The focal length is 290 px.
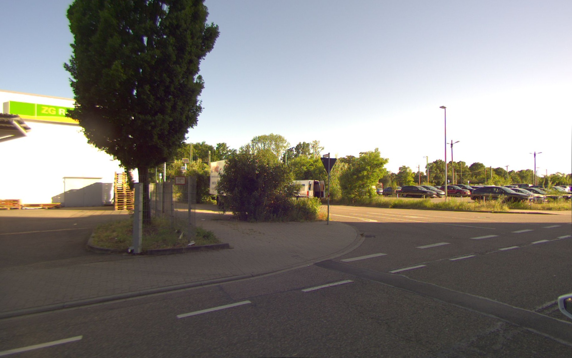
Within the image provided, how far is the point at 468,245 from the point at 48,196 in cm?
2708

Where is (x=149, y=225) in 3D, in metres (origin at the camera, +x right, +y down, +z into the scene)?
(-4.71, 1.42, 9.93)

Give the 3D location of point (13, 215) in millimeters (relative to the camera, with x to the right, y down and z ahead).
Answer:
(-13464, 1593, 14357)

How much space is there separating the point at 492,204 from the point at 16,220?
29206mm

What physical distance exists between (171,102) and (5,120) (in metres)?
19.7

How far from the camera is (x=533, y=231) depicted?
34.9 ft

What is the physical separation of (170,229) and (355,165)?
2524 cm

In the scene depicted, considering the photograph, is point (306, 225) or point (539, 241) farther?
point (306, 225)

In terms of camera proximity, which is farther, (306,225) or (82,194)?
(82,194)

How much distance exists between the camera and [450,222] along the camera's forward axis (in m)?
13.8

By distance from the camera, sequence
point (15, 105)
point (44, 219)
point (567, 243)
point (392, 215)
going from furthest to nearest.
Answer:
point (15, 105)
point (392, 215)
point (44, 219)
point (567, 243)

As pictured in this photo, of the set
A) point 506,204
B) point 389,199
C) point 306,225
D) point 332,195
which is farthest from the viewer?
point 332,195

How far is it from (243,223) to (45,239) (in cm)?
624

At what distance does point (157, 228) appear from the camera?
29.4ft

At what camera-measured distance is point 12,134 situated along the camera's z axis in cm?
2118

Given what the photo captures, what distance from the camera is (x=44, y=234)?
9007 mm

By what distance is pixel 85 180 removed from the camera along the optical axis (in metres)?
23.4

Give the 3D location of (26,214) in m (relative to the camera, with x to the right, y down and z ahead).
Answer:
(-13.03, 1.60, 14.60)

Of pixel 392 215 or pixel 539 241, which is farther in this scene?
pixel 392 215

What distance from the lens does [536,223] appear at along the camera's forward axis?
1306cm

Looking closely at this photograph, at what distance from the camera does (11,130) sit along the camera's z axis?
69.5 feet

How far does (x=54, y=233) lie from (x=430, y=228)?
13.3m

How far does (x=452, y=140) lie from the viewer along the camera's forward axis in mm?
46605
